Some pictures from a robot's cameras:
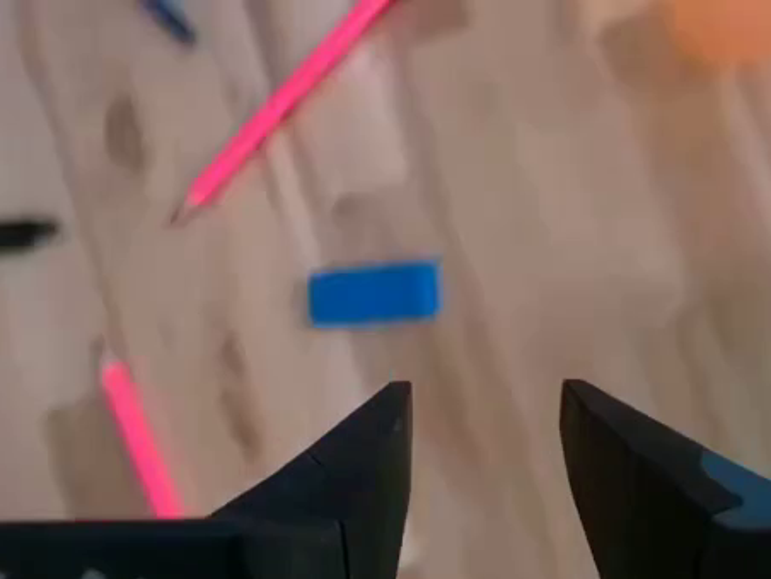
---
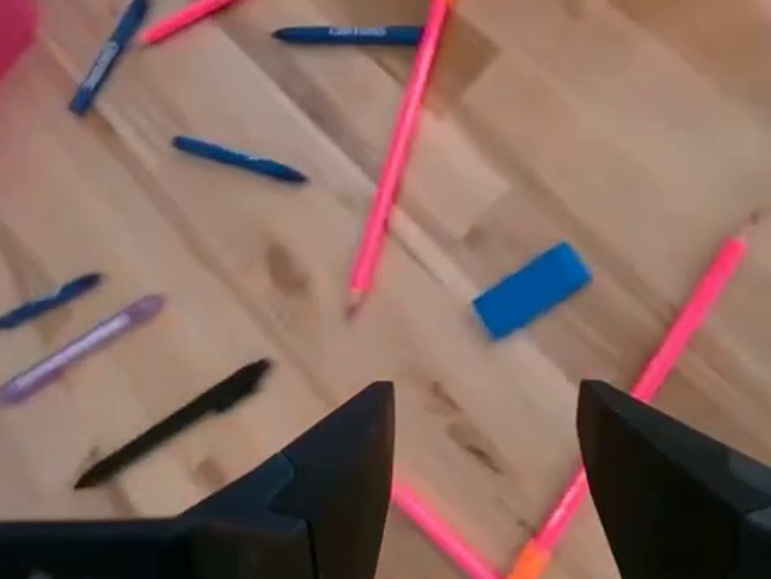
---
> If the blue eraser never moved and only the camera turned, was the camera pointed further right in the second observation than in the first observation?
No
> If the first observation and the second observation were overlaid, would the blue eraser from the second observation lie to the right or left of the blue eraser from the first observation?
Right
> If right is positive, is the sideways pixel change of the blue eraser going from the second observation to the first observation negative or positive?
Negative
